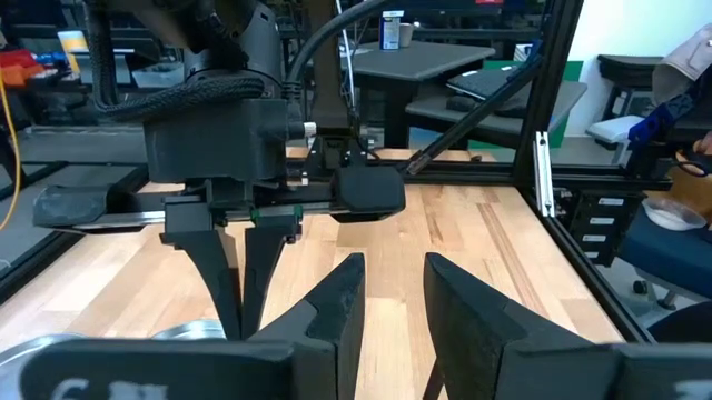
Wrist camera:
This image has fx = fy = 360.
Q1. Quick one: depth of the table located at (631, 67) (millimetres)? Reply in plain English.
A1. In this image, the depth of the table located at (631, 67) is roughly 2882 millimetres.

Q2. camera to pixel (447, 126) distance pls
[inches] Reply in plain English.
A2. The range from the camera to pixel (447, 126) is 34.8 inches.

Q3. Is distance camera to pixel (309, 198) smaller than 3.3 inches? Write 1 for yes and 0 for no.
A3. 0

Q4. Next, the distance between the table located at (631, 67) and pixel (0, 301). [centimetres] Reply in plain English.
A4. The distance separating the table located at (631, 67) and pixel (0, 301) is roughly 379.9 centimetres.

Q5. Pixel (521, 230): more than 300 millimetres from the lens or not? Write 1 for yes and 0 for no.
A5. 1

